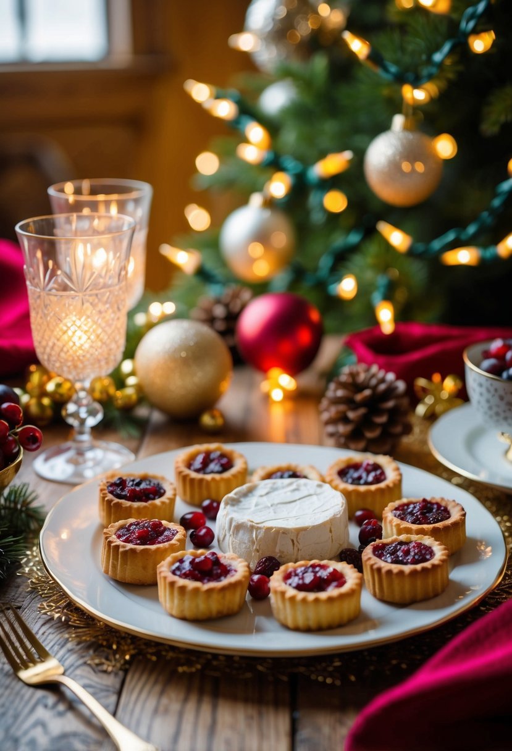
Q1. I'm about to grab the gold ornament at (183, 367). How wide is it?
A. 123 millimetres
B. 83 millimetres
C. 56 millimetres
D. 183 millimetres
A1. B. 83 millimetres

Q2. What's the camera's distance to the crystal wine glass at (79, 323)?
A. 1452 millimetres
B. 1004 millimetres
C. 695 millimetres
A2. B. 1004 millimetres

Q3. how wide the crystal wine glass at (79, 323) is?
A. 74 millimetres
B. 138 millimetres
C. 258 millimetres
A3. A. 74 millimetres

